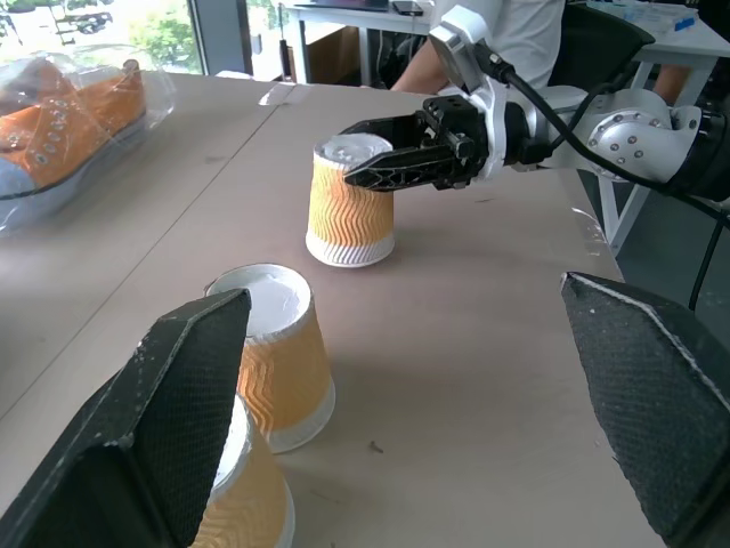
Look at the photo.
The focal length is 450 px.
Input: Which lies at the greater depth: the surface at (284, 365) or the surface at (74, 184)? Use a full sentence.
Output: As for the surface at (284, 365) and the surface at (74, 184), the farther away is the surface at (74, 184).
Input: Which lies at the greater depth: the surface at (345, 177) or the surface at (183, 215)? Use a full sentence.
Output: As for the surface at (345, 177) and the surface at (183, 215), the farther away is the surface at (183, 215).
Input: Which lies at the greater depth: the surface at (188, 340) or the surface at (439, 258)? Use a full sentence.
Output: As for the surface at (188, 340) and the surface at (439, 258), the farther away is the surface at (439, 258).
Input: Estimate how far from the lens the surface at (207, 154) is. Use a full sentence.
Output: The surface at (207, 154) lies at roughly 50.2 cm from the camera.
